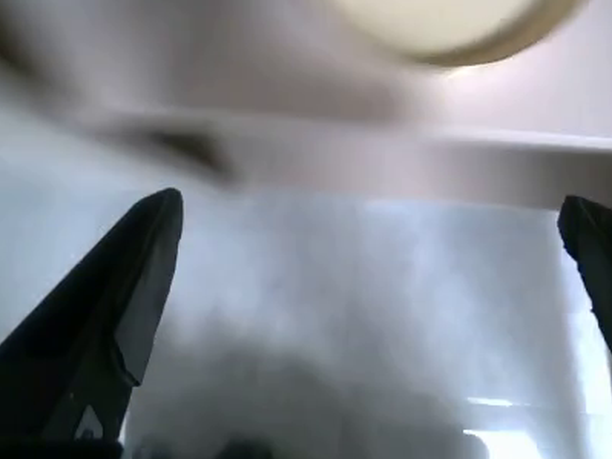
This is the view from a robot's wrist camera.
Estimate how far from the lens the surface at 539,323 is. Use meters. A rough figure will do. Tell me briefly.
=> Somewhere near 0.62 metres.
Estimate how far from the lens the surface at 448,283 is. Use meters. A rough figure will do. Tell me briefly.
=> Somewhere near 0.64 metres.
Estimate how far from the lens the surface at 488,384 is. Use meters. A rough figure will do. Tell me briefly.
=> Somewhere near 0.63 metres.
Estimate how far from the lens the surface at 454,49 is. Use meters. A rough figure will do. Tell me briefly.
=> Somewhere near 0.27 metres.
